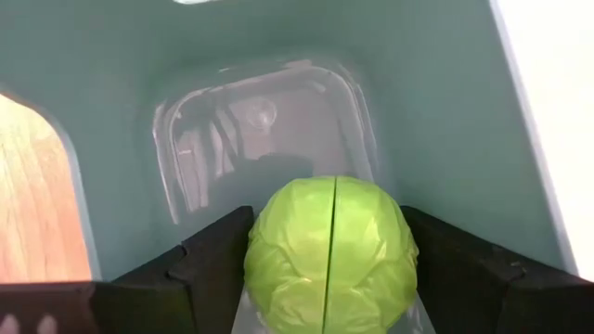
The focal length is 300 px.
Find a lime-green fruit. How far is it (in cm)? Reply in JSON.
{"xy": [332, 251], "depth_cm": 8.0}
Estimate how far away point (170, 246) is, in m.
0.106
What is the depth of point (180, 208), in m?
0.109
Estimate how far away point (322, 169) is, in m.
0.113
